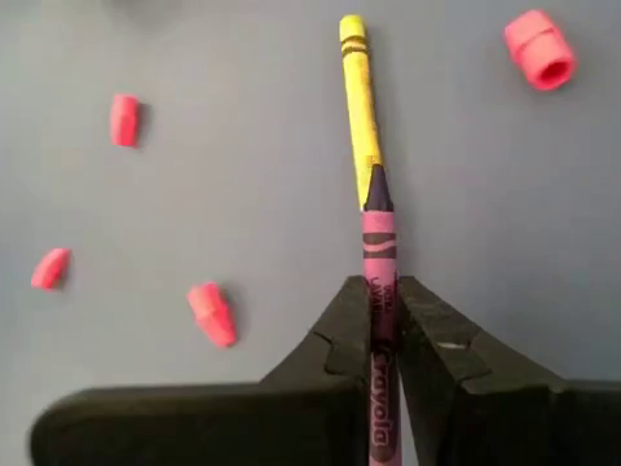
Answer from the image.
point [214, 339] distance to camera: 16.9 centimeters
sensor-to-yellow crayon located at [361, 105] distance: 13.9 centimeters
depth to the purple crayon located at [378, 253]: 10.5 centimeters
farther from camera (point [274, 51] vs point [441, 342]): point [274, 51]
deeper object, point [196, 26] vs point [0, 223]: point [0, 223]
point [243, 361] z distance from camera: 16.6 centimeters
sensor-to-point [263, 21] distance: 19.0 centimeters
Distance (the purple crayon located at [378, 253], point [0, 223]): 33.0 centimeters
